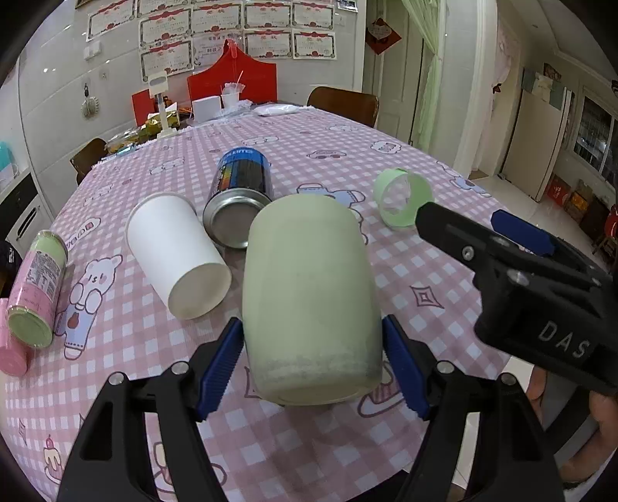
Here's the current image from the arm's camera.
the surface at (318, 133) or the surface at (231, 258) in front: The surface at (231, 258).
the surface at (194, 311)-to-surface at (462, 134) depth gap: 1383 mm.
the surface at (131, 164) depth (from camera): 439 mm.
depth to the surface at (286, 460): 98 mm.
the surface at (415, 418) depth (from camera): 114 mm.
range the surface at (318, 133) to the surface at (231, 258): 419 mm.
